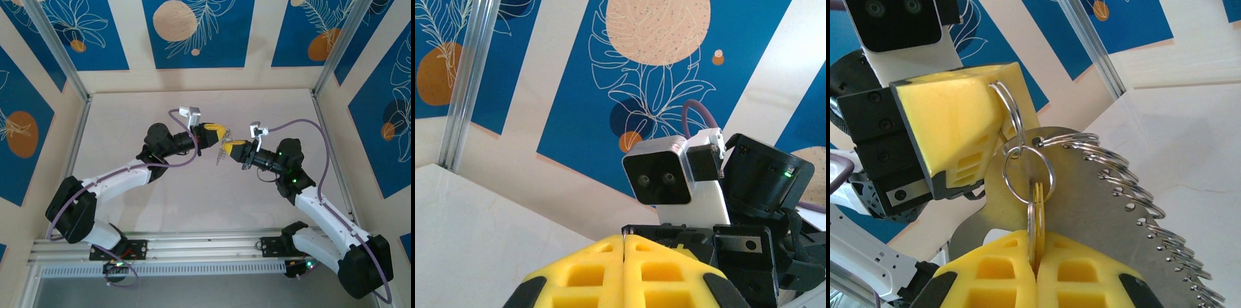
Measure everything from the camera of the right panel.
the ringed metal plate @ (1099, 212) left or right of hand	right
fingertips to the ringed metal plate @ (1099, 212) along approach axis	5 millimeters
